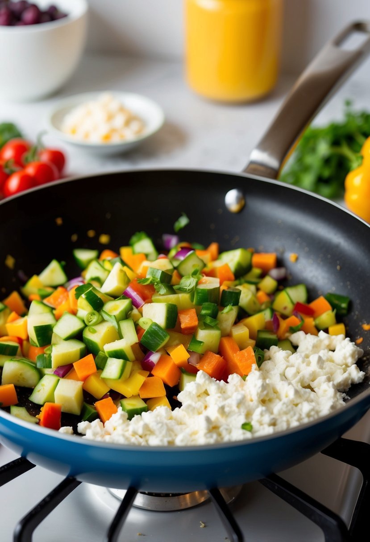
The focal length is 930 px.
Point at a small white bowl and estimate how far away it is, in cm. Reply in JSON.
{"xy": [110, 147], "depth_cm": 84.8}
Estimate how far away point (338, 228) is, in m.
0.642
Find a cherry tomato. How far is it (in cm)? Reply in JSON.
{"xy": [42, 172], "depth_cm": 80.8}
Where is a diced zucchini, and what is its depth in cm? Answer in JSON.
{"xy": [69, 396], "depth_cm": 54.2}
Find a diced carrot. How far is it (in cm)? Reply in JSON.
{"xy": [167, 371], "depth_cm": 55.2}
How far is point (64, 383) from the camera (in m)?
0.548
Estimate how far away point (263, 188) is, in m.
0.675
